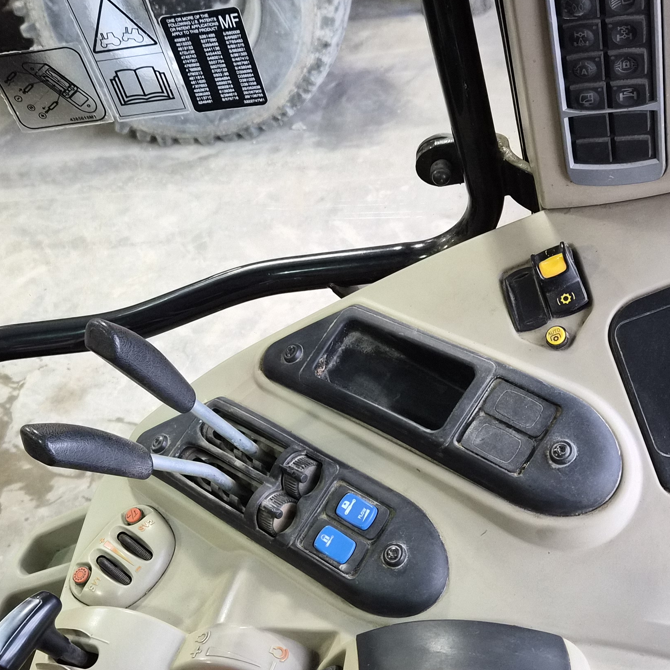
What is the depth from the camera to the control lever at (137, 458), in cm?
67.0
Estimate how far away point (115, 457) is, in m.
0.653
